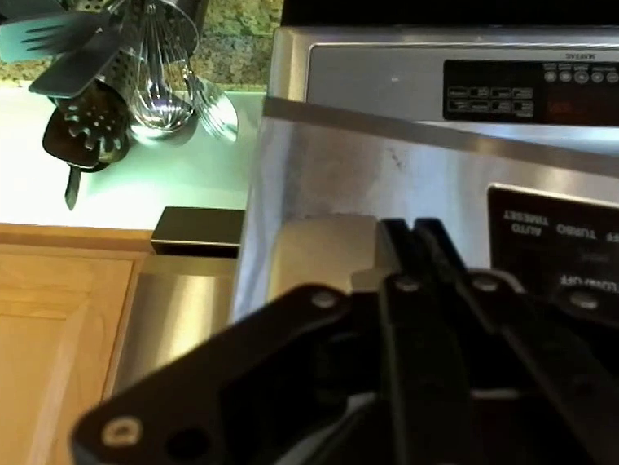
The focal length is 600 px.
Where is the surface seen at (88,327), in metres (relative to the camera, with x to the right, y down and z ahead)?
(-0.165, 0.071, 0.447)

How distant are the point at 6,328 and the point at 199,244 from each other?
0.601ft

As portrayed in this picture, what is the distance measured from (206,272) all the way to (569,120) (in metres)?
0.51

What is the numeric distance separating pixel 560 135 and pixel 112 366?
54.3cm

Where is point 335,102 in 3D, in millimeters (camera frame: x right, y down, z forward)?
(33, -161, 734)

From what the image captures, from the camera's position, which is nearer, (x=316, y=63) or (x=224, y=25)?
(x=316, y=63)

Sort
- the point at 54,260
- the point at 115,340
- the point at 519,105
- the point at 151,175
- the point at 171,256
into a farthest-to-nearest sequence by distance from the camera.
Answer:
the point at 151,175, the point at 519,105, the point at 54,260, the point at 115,340, the point at 171,256

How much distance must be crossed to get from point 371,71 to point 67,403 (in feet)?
1.69

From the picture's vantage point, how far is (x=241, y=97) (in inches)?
36.76

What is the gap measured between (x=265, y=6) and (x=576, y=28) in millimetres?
442

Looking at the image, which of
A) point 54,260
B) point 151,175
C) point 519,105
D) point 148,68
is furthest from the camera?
point 151,175

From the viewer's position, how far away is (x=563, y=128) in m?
0.69

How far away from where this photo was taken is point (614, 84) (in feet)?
2.30

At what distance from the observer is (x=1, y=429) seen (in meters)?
0.43

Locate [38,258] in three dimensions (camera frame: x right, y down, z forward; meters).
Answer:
(-0.214, 0.020, 0.472)

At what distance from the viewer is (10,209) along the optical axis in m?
0.90

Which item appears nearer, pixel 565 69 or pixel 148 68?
pixel 565 69

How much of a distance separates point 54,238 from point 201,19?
1.209ft

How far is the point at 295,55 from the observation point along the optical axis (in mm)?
760

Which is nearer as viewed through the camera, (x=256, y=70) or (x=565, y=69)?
(x=565, y=69)

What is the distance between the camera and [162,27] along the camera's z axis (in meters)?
0.76

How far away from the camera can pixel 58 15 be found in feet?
2.05

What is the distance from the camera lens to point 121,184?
35.01 inches
